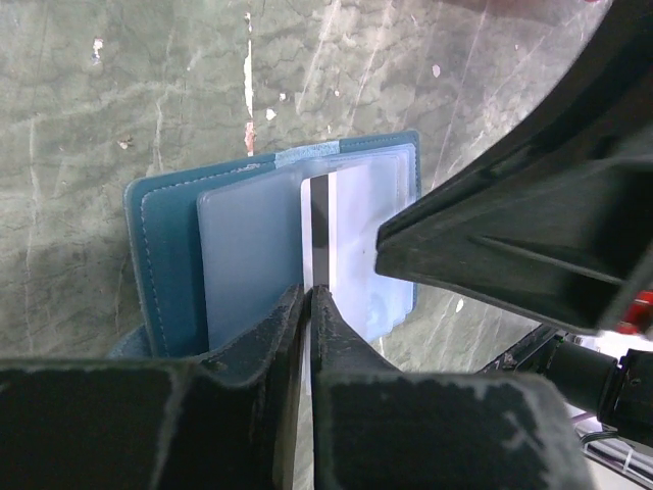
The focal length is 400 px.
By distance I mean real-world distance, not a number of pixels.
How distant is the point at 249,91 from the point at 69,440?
5.20 inches

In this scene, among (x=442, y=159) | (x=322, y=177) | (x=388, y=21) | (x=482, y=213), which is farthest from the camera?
(x=442, y=159)

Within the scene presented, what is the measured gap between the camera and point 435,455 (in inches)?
1.24

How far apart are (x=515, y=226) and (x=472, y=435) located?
0.115m

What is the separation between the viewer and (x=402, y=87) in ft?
0.647

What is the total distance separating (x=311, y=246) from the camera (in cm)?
15.4

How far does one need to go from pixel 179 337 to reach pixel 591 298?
0.137 metres

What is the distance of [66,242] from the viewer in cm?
11.3

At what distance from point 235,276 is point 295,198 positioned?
0.038m

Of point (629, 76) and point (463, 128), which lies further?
point (463, 128)

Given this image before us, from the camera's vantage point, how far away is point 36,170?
105mm

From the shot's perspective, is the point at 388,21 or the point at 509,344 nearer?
the point at 388,21

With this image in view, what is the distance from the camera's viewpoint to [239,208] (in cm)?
13.0

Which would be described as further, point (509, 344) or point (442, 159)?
point (509, 344)

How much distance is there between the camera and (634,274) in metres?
0.120

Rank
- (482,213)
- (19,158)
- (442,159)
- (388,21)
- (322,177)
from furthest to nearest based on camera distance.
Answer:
(442,159) → (388,21) → (322,177) → (482,213) → (19,158)

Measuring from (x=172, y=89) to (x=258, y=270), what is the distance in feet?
0.208

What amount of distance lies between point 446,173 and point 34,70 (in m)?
0.202

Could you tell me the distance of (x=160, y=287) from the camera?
0.369 feet

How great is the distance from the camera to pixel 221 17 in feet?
0.426

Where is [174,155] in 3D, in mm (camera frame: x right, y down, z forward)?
(-49, -30, 129)

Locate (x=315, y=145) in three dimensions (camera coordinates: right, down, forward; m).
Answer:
(-0.004, -0.042, 0.163)

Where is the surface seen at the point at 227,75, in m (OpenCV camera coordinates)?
(-0.033, -0.059, 0.135)
